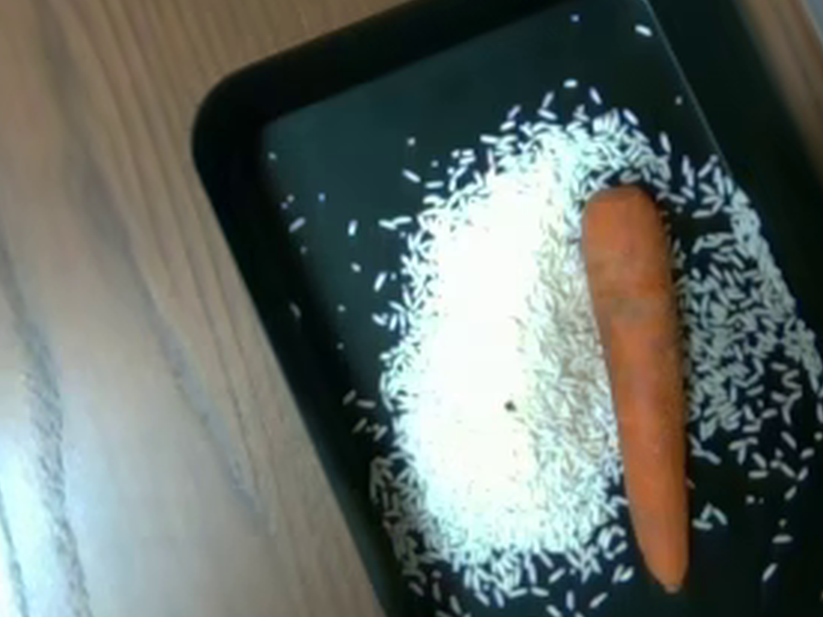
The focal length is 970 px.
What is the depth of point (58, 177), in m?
0.348
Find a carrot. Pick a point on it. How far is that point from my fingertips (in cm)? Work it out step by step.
Where the fingertips would meet: at (370, 559), depth ~ 9.5 cm
Carrot: at (627, 245), depth ~ 32.6 cm
Forward = object depth - fingertip depth = 32.6 - 9.5 = 23.1 cm
Right of the fingertips ~ 8.4 cm
Down from the fingertips ~ -2.4 cm
Distance = sqrt(forward**2 + right**2 + down**2) = sqrt(23.1**2 + 8.4**2 + (-2.4)**2) = 24.7 cm
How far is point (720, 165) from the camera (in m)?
0.357
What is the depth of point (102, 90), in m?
0.352
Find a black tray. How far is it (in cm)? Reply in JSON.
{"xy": [383, 96], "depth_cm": 35.4}
